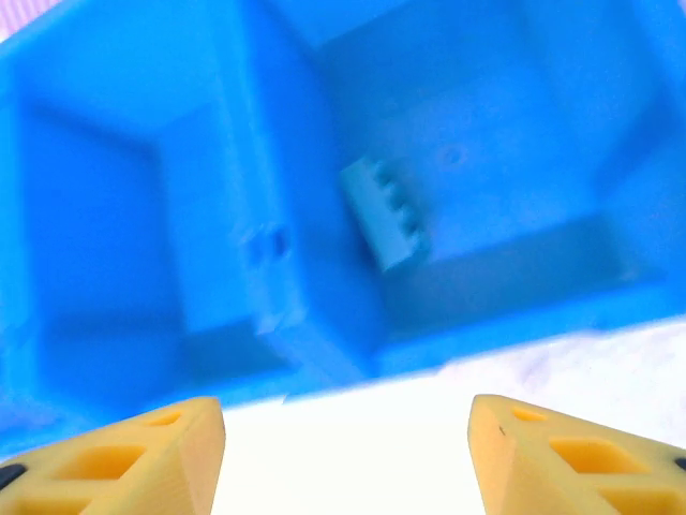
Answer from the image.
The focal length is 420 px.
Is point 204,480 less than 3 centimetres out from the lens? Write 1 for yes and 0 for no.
0
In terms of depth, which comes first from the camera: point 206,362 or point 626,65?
point 626,65
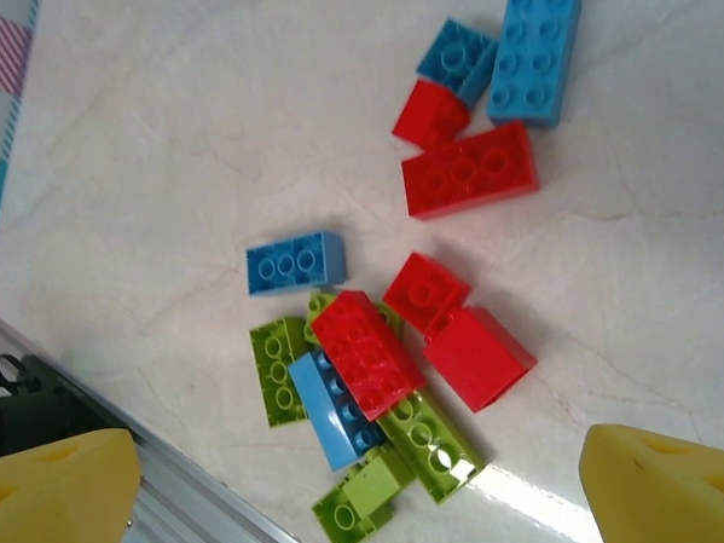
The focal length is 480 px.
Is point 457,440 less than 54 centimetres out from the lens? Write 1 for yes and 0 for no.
1
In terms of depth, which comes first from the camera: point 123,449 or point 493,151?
point 123,449
